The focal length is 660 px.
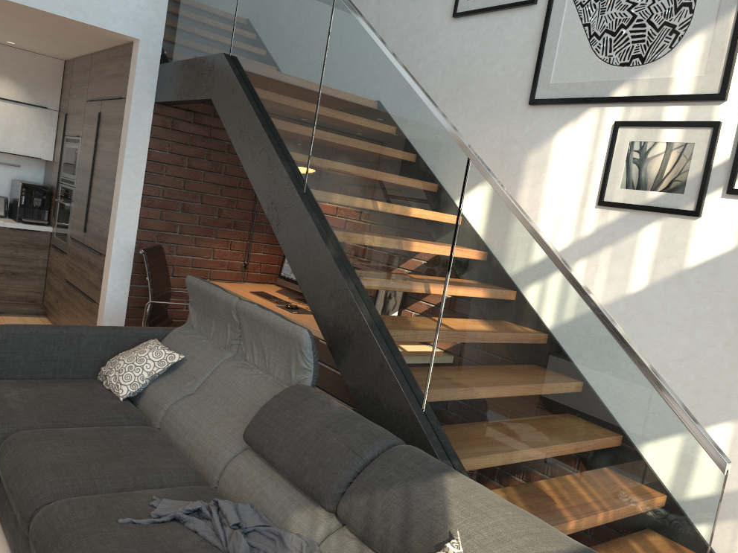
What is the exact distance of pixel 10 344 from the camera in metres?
3.24

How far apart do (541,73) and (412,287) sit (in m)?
1.70

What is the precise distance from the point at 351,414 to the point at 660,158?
1.81 metres

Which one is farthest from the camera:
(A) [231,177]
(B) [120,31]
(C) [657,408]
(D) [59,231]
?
(D) [59,231]

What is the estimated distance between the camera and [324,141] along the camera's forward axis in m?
3.06

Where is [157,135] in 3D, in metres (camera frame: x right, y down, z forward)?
(-1.53, -1.02, 4.79)

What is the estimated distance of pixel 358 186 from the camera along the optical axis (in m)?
2.83

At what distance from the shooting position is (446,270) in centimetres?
238

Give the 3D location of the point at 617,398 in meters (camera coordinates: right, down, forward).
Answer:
(0.69, 0.34, 1.82)

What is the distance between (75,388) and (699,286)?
2.93m

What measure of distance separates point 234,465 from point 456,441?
34.6 inches

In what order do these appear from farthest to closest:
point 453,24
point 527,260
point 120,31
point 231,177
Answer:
1. point 231,177
2. point 120,31
3. point 453,24
4. point 527,260

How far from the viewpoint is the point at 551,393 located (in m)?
1.99

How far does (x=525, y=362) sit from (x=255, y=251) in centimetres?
368

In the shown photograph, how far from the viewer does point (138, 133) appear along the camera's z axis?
4700 mm

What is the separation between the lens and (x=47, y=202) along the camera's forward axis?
6204mm

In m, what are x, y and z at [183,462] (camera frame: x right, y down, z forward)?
(-0.74, 0.74, 2.64)

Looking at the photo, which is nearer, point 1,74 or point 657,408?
point 657,408

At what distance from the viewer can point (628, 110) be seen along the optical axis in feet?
10.3

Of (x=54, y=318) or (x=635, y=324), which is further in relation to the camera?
(x=54, y=318)

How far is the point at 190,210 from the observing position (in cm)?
504

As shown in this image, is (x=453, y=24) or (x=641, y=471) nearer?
(x=641, y=471)

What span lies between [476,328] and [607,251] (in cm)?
124
